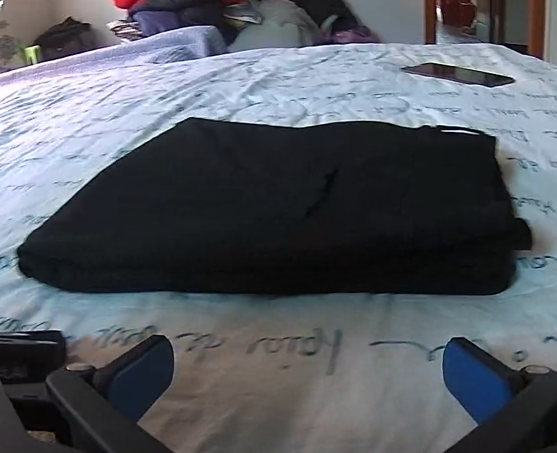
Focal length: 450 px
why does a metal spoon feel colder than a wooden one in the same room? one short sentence Metal conducts heat away from your hand faster than wood does.
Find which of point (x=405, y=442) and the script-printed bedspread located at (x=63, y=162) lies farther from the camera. The script-printed bedspread located at (x=63, y=162).
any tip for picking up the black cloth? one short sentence Pinch it gently by an edge and lift slowly so the folds stay in place.
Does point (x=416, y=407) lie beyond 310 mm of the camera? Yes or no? No.
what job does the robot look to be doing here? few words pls Folding or handling laundry on a bed
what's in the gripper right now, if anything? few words Nothing, the jaws are open
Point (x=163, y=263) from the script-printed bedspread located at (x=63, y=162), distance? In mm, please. About 321 mm.
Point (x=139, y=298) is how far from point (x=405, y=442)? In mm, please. About 154 mm.
